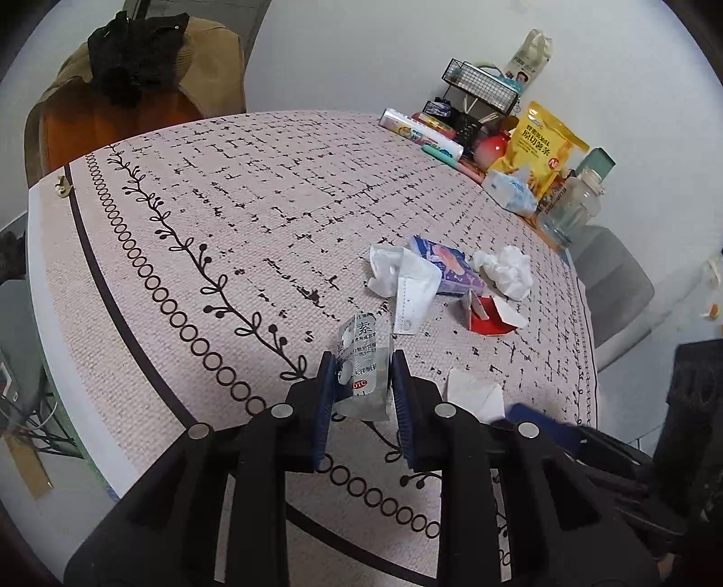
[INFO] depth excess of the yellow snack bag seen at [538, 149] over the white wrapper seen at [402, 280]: 39.2cm.
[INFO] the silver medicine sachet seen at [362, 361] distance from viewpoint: 11.5cm.
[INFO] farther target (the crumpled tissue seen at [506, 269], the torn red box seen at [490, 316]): The crumpled tissue.
